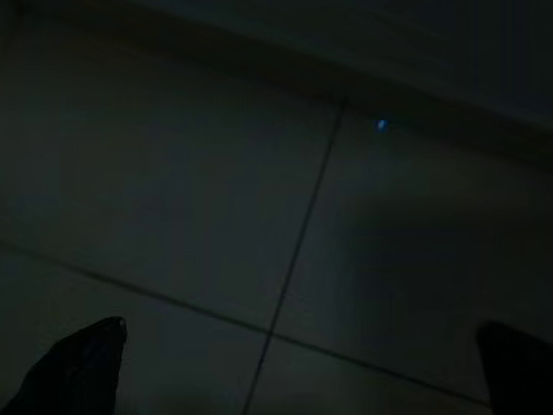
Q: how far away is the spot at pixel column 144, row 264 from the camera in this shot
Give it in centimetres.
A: 67.7 cm
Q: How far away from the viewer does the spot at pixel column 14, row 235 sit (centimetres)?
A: 68.6 cm
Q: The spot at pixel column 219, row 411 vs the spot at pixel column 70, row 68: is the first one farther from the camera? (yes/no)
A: no
